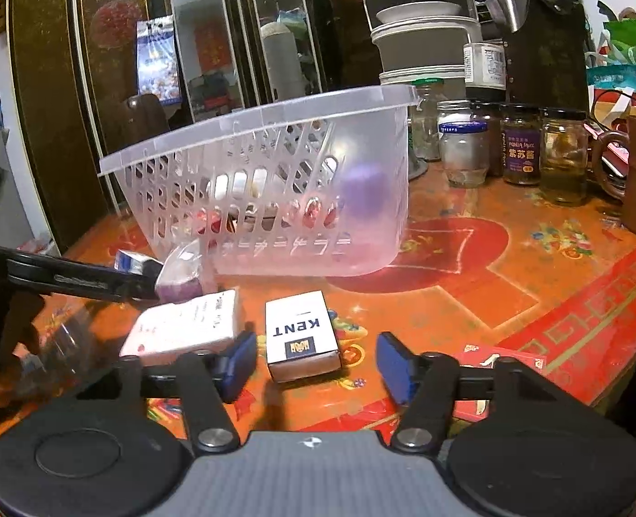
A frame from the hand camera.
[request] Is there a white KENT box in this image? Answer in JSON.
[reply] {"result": true}
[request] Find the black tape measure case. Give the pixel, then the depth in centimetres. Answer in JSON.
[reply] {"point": null, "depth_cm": null}
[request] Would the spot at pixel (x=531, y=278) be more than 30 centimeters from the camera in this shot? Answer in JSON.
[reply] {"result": false}
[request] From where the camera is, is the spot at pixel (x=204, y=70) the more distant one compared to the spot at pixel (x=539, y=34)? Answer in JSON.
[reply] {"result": true}
